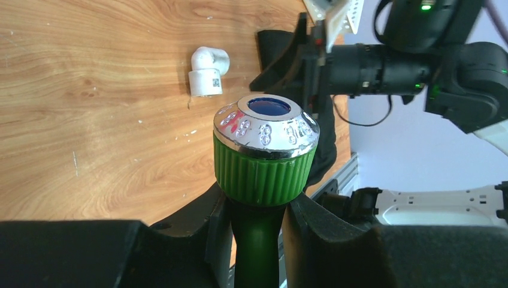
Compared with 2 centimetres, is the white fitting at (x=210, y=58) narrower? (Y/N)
N.
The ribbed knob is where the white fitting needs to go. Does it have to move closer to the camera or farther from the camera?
closer
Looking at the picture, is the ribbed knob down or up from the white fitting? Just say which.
down
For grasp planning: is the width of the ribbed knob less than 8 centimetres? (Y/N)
Y.
